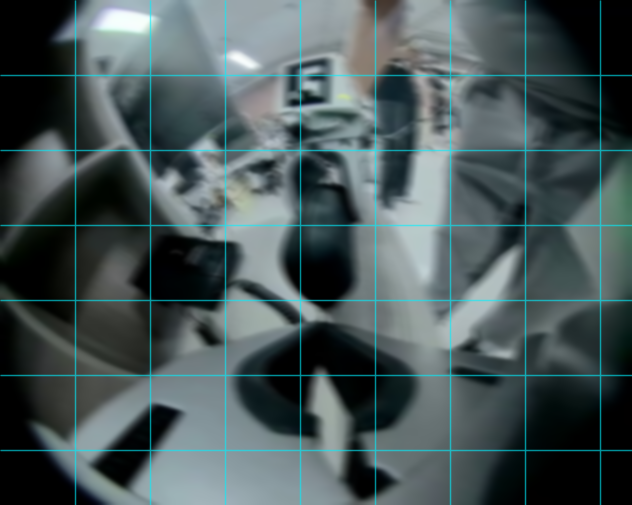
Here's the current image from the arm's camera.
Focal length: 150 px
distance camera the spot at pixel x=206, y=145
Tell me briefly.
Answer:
Depth: 176.9 cm.
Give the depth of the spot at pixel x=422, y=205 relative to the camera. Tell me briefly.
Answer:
Estimated at 124.2 cm.
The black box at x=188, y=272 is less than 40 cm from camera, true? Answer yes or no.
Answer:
Yes.
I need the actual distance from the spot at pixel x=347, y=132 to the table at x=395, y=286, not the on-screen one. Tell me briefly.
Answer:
Looks like 17.1 cm.
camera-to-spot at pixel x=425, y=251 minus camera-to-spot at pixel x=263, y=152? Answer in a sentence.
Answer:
That's about -82.3 cm.
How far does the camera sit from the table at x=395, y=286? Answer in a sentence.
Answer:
The table at x=395, y=286 sits about 13.5 cm away.
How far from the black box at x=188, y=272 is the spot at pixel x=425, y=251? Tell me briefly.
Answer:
~124.2 cm
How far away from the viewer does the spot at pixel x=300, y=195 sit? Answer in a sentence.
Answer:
The camera is 19.4 cm from the spot at pixel x=300, y=195.
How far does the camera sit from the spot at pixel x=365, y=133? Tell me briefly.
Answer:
About 13.2 cm from the camera.
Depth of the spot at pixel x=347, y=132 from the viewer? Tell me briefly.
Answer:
Around 13.7 cm.
